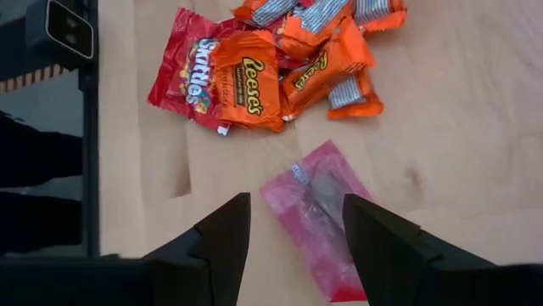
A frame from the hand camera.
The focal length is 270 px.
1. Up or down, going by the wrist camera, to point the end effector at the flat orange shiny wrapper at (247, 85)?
up
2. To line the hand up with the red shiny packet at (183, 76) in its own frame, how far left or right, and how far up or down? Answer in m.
left 0.086 / up 0.037
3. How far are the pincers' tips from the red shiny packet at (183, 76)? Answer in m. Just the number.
0.166
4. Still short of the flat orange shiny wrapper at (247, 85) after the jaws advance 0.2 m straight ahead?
Nope
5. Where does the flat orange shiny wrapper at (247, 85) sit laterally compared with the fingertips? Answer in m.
left 0.032
